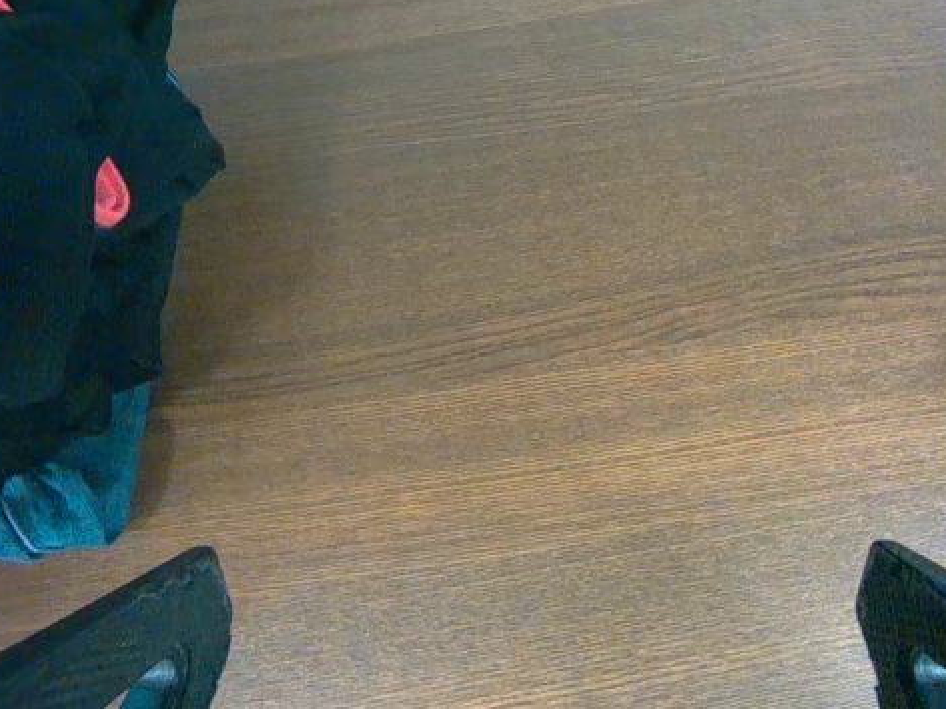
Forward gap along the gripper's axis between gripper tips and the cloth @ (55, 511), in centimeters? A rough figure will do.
About 17 cm.

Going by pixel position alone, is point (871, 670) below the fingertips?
Yes.

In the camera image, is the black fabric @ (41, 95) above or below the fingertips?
Above.

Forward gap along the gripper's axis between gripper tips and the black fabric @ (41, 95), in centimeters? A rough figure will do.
About 23 cm.

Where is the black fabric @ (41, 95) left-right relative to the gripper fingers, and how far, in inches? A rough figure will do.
Left: 9 in.

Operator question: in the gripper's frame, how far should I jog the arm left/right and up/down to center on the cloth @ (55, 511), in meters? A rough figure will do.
Left: 0.23 m / down: 0.13 m.

